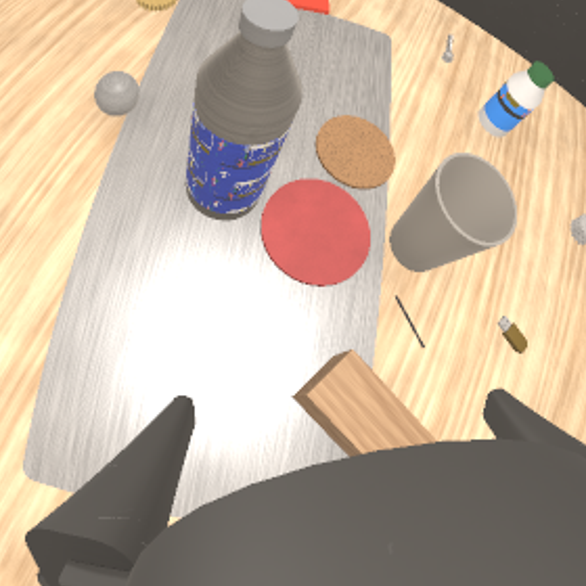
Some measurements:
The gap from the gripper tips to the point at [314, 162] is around 13.4 in.
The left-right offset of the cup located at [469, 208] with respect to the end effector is 6.0 in right.
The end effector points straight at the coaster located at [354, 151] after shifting 2.1 in right and 2.1 in up.
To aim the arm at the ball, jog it 6.5 in left and 4.4 in up.
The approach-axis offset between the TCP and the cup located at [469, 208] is 11.0 in.
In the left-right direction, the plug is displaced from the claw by 8.5 in right.
